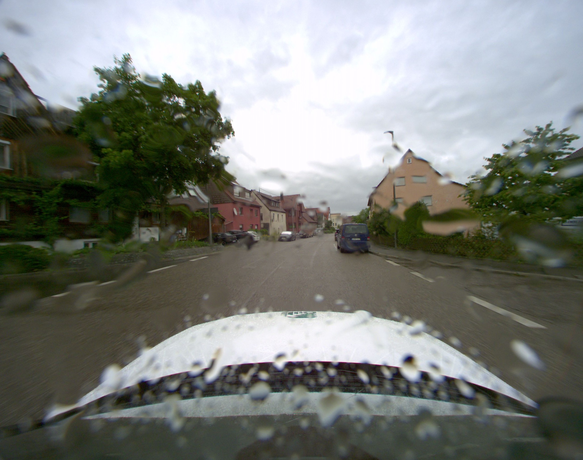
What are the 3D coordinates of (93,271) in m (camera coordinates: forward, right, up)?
(8.81, -8.18, -1.72)

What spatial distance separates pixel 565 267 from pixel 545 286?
132 inches

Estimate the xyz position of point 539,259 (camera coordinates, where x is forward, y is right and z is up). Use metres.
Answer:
(8.26, 9.24, -1.16)

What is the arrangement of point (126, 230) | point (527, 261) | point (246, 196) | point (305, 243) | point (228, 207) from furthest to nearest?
point (246, 196) > point (228, 207) > point (305, 243) > point (126, 230) > point (527, 261)

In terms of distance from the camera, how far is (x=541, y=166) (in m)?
10.8

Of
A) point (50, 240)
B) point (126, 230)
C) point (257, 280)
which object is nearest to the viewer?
point (257, 280)

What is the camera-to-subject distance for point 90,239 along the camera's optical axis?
543 inches

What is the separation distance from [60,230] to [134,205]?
445cm

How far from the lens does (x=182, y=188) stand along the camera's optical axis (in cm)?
1510

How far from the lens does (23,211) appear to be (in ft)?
36.2

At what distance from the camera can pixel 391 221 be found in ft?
61.5

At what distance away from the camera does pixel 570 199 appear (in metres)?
10.6

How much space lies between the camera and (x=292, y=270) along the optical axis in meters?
8.23

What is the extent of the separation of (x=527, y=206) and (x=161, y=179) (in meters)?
19.7

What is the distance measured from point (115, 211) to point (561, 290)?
70.4ft

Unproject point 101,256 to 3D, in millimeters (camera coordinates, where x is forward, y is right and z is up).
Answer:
(9617, -8575, -1209)

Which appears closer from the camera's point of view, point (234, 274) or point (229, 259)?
point (234, 274)

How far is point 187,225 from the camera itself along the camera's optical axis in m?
21.3

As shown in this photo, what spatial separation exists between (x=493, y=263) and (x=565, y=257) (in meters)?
2.08

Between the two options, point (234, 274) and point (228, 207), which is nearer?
point (234, 274)

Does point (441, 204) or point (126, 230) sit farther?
point (441, 204)

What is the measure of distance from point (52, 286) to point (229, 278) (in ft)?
23.8

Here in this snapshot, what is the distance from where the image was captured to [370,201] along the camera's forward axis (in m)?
33.7
